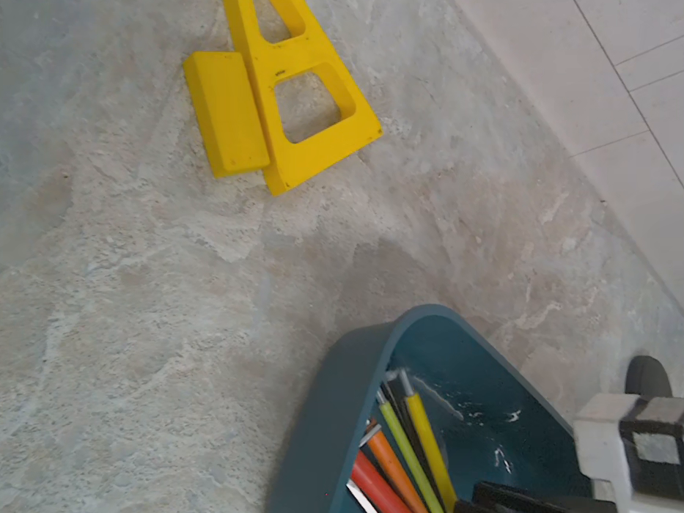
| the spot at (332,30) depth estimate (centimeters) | 33.0 |
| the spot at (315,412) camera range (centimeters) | 26.4 |
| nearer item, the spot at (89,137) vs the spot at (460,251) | spot at (89,137) |
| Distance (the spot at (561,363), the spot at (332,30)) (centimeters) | 36.3 |
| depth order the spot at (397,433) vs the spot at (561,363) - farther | spot at (561,363) |
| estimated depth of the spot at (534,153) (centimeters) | 49.9 |
